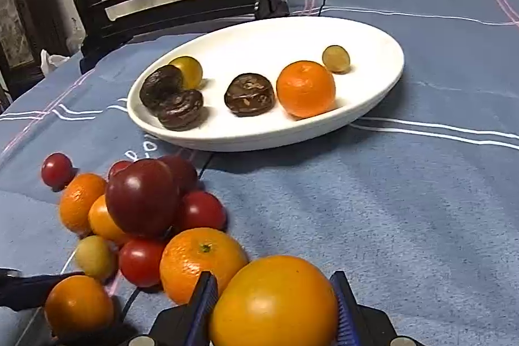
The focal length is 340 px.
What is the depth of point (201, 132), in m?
0.27
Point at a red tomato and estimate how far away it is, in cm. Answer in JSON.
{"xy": [140, 256], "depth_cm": 16.7}
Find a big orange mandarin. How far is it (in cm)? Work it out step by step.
Position in the image: (307, 90)
Edge pixels: (277, 94), (334, 82)
Apparent span = √((334 − 277)² + (94 − 82)²) = 58 px
Physical span ≈ 4.3 cm
Distance from the camera = focal length × physical span / apparent span = 340 × 4.3 / 58 = 25.2 cm
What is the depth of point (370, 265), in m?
0.17
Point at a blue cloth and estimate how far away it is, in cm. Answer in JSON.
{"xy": [477, 210], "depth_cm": 17.4}
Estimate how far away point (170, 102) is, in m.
0.27
